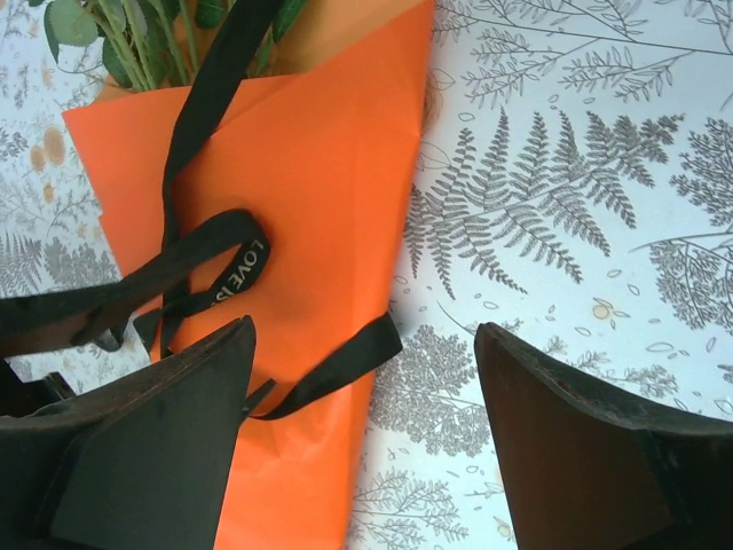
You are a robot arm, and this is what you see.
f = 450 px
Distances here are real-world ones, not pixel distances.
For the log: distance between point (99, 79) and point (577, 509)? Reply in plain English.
Measured in 3D, the distance from point (99, 79) to point (577, 509) is 19.2 inches.
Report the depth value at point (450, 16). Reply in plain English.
Relative to the camera, point (450, 16) sits at a depth of 9.8 inches.
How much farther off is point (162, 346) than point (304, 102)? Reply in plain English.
Along the depth axis, point (162, 346) lies beyond point (304, 102) by 3.5 inches.
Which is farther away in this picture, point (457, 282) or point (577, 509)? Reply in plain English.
Of point (457, 282) and point (577, 509), the one with the larger depth is point (457, 282).
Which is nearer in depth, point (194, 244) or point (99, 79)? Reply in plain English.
Between point (194, 244) and point (99, 79), the one more in the foreground is point (194, 244).
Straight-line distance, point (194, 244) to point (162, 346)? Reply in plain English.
A string stretched from point (194, 244) to point (162, 346) would measure 4.4 inches.
